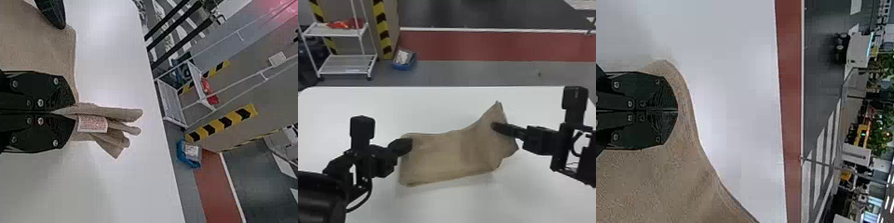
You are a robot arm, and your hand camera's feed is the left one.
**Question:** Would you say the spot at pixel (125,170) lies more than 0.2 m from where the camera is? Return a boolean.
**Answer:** True

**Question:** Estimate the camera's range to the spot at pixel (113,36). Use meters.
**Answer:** 0.596 m.

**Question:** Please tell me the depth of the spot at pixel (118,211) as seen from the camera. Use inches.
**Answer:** 13.3 in.

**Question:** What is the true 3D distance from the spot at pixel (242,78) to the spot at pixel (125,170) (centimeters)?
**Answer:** 204.3 cm.

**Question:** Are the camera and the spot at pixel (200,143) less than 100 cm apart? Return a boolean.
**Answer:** False

